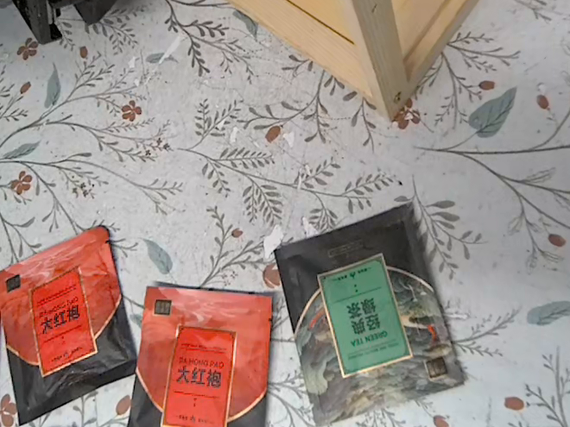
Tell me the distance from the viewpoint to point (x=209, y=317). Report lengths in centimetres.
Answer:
34.5
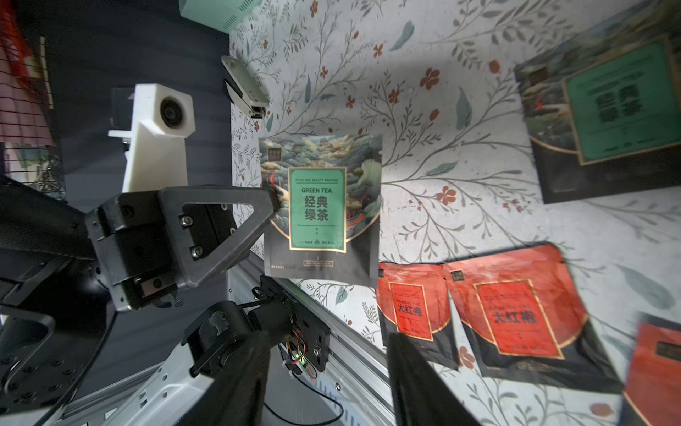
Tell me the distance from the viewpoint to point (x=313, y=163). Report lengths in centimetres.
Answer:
14.7
